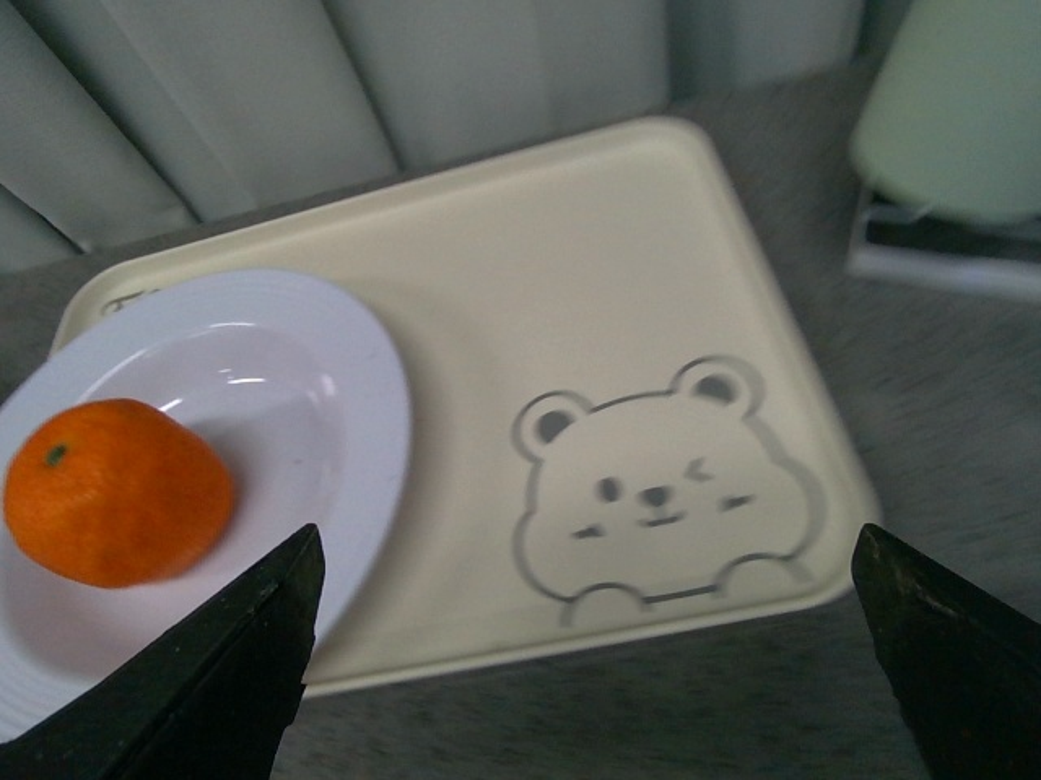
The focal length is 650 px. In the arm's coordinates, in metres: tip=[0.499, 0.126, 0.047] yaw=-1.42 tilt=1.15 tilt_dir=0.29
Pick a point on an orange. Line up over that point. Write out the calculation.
Orange: at (117, 496)
Where the gripper would land: (668, 705)
Error right in the image ~ -0.180 m
Error up in the image ~ 0.062 m
Image right, in the arm's axes = (cos(yaw), sin(yaw)) = (cos(-1.42), sin(-1.42)) = (0.150, -0.989)
Image up, in the arm's axes = (-sin(yaw), cos(yaw)) = (0.989, 0.150)
Move = error right * image right + error up * image up = -0.180 * (0.150, -0.989) + 0.062 * (0.989, 0.150) = (0.034, 0.187) m
Target = tip + move = (0.499, 0.126) + (0.034, 0.187) = (0.533, 0.313) m
Distance to move = sqrt(0.034**2 + 0.187**2) = 0.190 m
Already lined up (within 0.02 m)? 0.190 >= 0.02, so no
